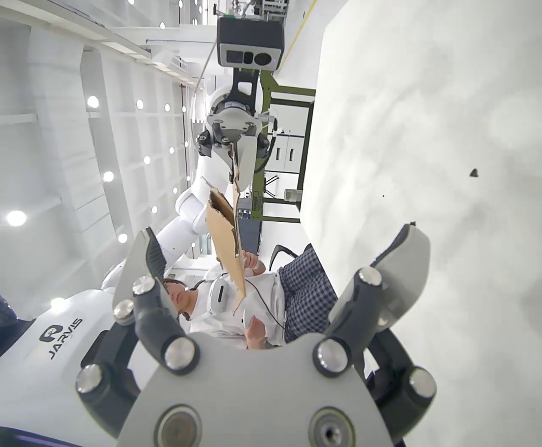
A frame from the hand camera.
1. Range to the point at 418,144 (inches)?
8.7 in
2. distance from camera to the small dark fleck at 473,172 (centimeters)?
16.1 cm
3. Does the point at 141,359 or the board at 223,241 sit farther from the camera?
The point at 141,359
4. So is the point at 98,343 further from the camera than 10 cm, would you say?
Yes
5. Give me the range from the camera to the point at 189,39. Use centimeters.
375.5 cm
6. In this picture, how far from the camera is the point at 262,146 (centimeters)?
24.1 cm
